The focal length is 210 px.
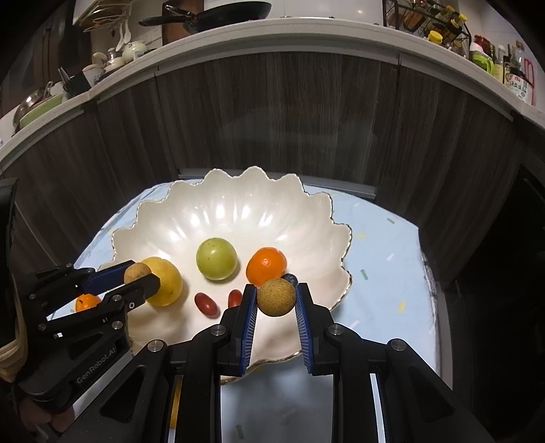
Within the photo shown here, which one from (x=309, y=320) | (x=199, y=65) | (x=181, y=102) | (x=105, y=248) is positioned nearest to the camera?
(x=309, y=320)

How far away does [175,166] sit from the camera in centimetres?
58.1

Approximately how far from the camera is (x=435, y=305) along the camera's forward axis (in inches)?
7.58

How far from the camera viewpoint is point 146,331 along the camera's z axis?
166 millimetres

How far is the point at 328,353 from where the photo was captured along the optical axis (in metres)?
0.065

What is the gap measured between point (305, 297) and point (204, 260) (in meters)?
0.150

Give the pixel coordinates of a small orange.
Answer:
(87, 302)

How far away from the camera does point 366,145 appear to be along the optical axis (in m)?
0.410

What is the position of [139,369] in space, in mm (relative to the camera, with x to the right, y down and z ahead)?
(-45, 45, 48)

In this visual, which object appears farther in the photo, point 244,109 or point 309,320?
point 244,109

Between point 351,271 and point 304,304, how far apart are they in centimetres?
17.2

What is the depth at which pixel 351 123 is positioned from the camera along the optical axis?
38.5cm

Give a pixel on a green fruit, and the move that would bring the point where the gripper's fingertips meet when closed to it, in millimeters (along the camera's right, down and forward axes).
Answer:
(216,258), offset (-64, -11, 87)

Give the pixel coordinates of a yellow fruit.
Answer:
[167, 281]

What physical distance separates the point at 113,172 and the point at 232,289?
0.828 metres

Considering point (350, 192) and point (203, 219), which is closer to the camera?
point (203, 219)

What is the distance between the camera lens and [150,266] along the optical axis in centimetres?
18.8

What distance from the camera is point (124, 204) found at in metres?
0.759

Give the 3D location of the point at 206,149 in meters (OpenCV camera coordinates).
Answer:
(-0.187, -0.231, 0.518)

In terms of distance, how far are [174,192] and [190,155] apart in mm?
317

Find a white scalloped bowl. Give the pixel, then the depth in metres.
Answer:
[307, 239], 0.254 metres
